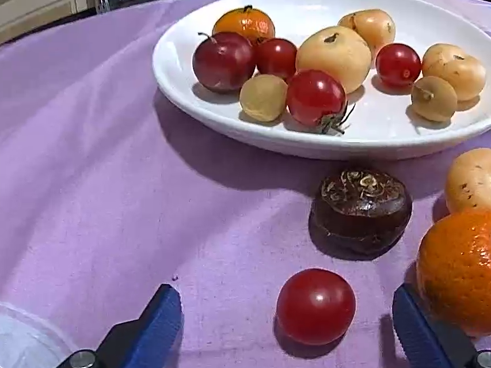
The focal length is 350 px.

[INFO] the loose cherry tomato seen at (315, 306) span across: 27 millimeters
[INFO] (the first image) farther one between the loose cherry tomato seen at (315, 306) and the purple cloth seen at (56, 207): The purple cloth
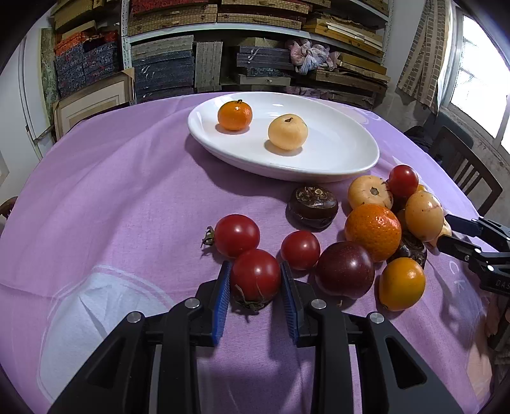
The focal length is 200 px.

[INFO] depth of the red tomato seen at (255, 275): 100 millimeters
